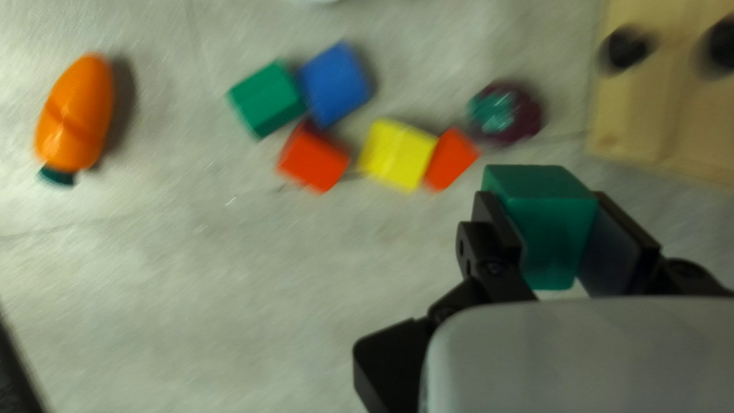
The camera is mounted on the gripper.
Moving at the same steady speed straight from the camera, which could the gripper reach last, the blue block near column 334, row 83 or the green block near column 539, row 201?
Answer:
The blue block
Left or right: which direction should I push the wooden cabinet near column 660, row 115 to close its gap with the photo's centre line?
Answer:
Left
If a robot correctly reported which side of the blue block near column 334, row 83 the toy carrot is on, what did it report, left or right?
Answer:
Left
Taking error as where the robot ended minus where it should be, in image x increasing rightward: if it should be at the orange cube near column 450, row 157 but ended at the toy carrot, is the error positive or negative?
Answer:
Negative
If the robot kept only the left half of the image, would the part of the wooden cabinet near column 660, row 115 still be visible?
Answer:
No
If the camera focused exactly on the toy carrot, would the green block near column 539, row 201 be blurred because it lies in front of the focus or behind the focus?
Answer:
In front of the focus
